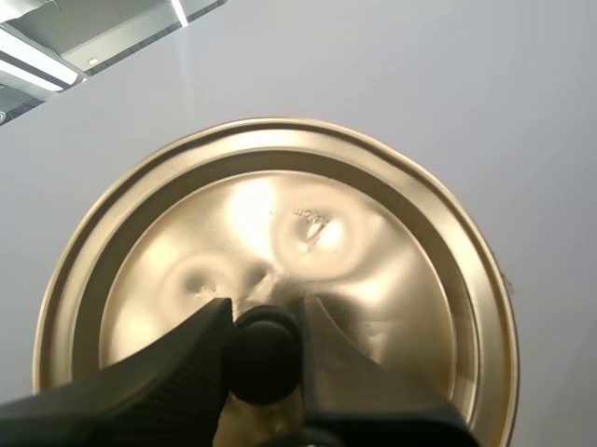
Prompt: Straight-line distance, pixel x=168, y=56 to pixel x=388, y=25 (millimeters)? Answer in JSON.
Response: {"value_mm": 228}

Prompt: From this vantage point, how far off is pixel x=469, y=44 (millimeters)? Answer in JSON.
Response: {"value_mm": 363}

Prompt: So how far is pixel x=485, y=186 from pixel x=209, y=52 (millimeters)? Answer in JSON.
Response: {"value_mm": 311}

